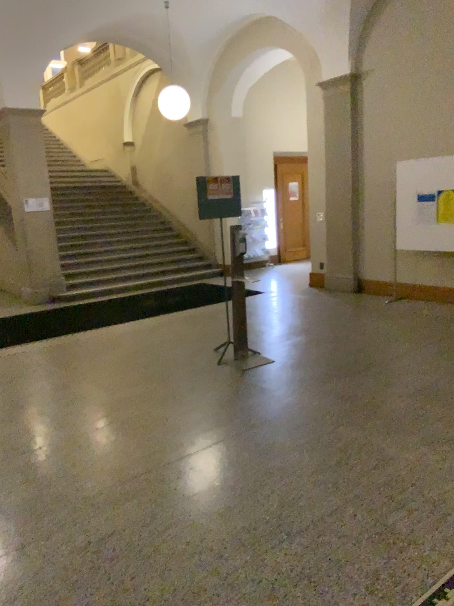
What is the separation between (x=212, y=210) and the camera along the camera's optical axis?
4.79 m

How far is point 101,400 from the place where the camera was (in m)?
4.13

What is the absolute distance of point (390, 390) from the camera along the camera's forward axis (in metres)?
3.93

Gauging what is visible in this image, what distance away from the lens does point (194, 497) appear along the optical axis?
8.82ft

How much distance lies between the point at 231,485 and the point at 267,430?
690 millimetres

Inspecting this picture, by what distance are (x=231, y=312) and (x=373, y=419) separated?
6.25 ft

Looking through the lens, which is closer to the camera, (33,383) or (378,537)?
(378,537)

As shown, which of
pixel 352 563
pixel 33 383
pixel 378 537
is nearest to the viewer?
pixel 352 563

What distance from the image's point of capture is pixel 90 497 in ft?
9.00

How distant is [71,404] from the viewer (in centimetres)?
406

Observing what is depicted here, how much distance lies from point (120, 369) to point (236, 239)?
1.68 m

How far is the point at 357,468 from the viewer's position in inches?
113

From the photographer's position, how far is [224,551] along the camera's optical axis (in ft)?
7.43

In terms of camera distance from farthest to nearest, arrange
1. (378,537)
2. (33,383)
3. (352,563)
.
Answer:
(33,383) > (378,537) > (352,563)

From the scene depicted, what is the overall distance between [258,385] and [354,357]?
1.09 m

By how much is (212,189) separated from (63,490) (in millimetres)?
2963

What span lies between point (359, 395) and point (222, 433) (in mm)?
1163

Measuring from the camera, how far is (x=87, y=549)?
2.33m

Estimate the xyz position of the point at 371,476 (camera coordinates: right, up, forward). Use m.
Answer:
(0.80, -0.99, 2.78)

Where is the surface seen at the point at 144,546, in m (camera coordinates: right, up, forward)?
(-0.38, -1.15, 2.33)

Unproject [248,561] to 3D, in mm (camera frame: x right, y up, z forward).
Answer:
(97, -1154, 2201)

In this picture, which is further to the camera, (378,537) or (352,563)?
(378,537)
